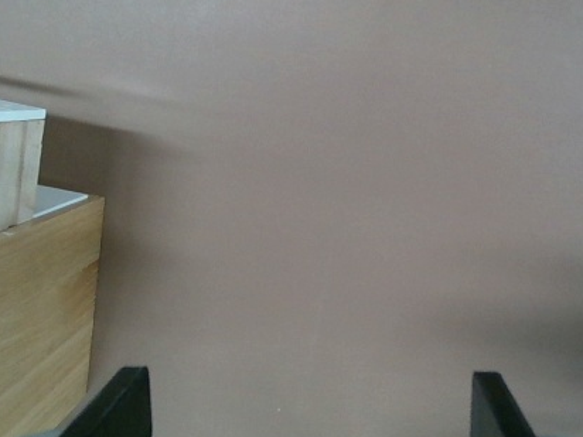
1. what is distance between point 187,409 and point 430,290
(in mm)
333 millimeters
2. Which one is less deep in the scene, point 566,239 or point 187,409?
point 566,239
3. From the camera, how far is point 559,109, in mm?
542 millimeters
